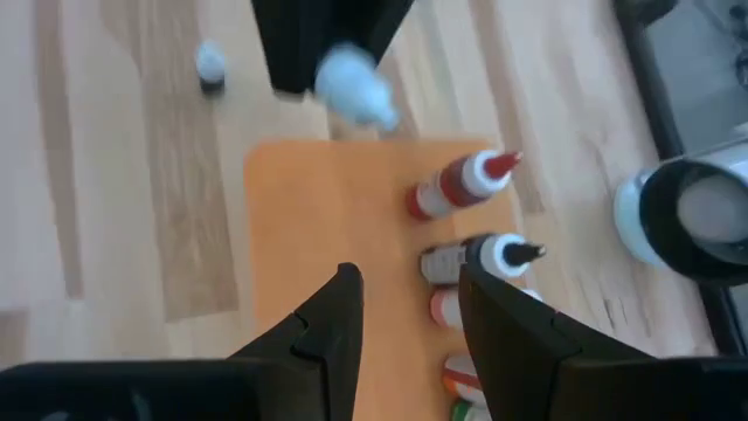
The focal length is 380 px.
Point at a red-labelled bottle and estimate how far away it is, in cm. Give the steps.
Pixel: (473, 177)
Opposite edges: (456, 160), (473, 204)
Size in pixels = √((473 - 456)² + (204 - 160)²) = 47 px
True size ≈ 3.2 cm
Depth = focal length × true size / size in pixels = 380 × 3.2 / 47 = 25.9 cm
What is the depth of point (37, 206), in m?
0.236
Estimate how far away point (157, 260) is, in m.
0.253
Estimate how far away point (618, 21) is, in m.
0.482
